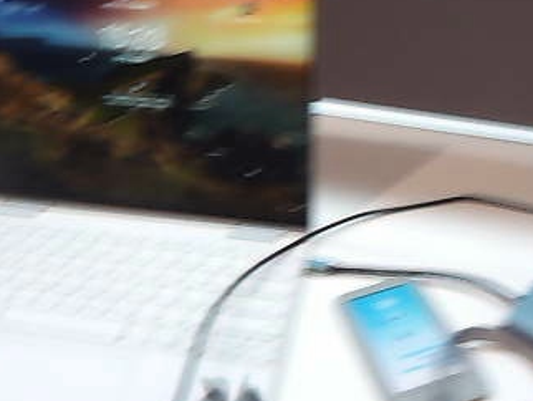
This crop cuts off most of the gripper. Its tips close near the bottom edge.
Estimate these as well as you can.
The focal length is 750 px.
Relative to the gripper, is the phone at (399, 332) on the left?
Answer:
no
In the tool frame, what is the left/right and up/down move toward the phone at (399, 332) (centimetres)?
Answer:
right: 7.3 cm, then down: 32.4 cm
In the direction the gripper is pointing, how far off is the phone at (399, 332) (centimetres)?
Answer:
approx. 30.1 cm
